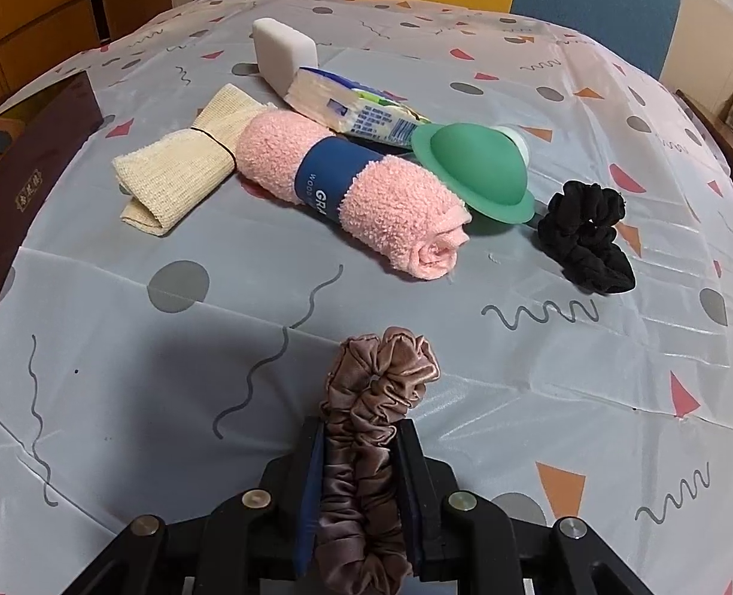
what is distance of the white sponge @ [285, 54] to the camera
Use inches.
It's about 7.9 in away.
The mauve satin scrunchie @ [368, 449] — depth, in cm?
Its depth is about 10.1 cm.
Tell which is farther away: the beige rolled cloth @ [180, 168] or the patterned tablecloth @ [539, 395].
The more distant is the beige rolled cloth.
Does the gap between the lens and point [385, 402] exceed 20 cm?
Nope.
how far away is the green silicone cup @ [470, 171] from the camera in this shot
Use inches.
6.5 in.
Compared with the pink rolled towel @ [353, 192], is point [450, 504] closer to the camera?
Yep.
